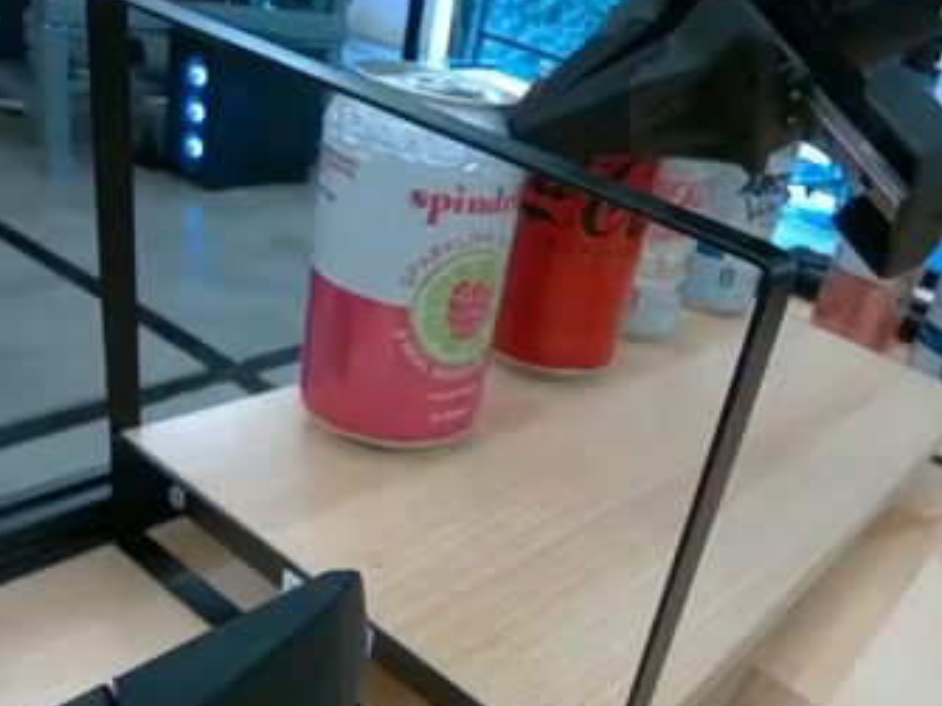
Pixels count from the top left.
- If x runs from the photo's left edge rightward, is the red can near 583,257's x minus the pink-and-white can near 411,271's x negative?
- No.
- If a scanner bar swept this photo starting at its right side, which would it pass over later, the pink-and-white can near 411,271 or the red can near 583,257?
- The pink-and-white can.
